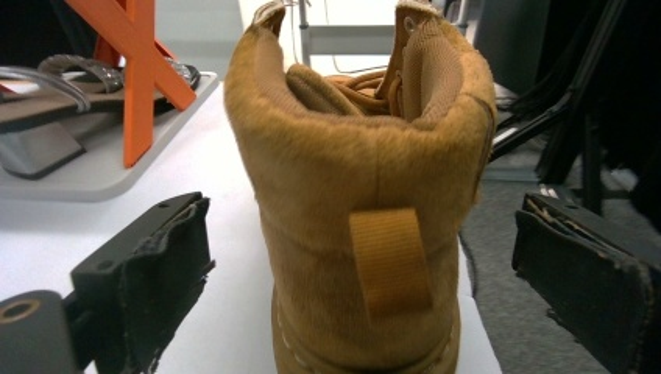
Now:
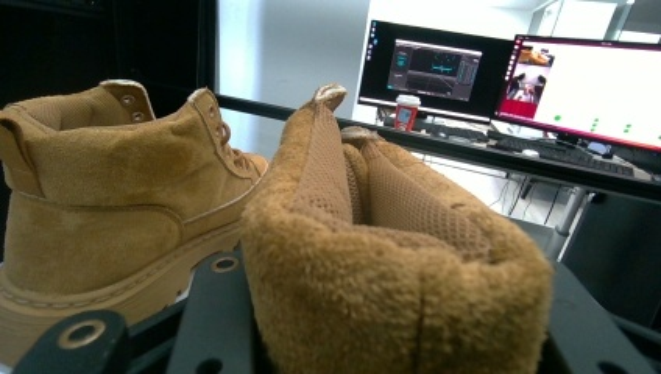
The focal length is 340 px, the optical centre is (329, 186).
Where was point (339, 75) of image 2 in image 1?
out of view
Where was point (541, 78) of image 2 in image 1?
out of view
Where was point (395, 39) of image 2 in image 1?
out of view
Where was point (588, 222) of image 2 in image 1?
[487, 12]
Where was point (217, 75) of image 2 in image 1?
out of view
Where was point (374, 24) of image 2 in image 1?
out of view
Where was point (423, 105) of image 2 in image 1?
out of view
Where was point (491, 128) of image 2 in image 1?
out of view
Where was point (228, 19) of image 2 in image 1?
out of view
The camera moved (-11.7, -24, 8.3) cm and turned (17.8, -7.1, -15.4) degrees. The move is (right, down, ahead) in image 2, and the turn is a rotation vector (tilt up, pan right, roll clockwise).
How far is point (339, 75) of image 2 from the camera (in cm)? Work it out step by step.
Match in image 1: out of view, so can't triangulate
Depth by eye ≈ 154.7 cm
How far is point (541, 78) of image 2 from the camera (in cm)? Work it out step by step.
Match in image 1: out of view, so can't triangulate
Depth by eye ≈ 135.0 cm
